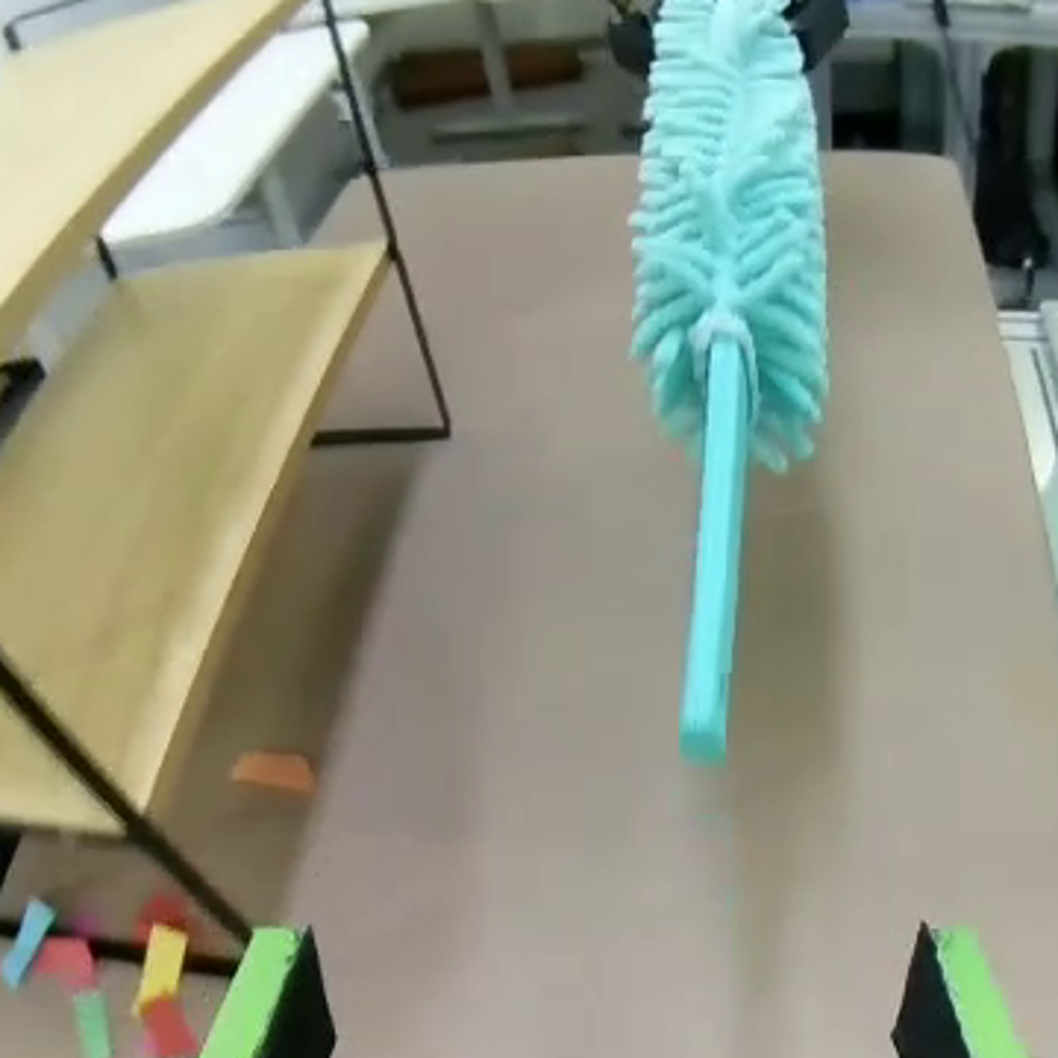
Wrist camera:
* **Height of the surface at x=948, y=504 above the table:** 0.0cm
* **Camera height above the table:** 47.8cm
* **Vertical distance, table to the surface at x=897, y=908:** 0.0cm
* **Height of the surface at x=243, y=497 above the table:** 16.3cm
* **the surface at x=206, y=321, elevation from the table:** 16.1cm
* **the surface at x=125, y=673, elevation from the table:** 16.1cm
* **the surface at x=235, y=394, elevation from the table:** 16.2cm
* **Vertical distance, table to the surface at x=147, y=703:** 16.2cm
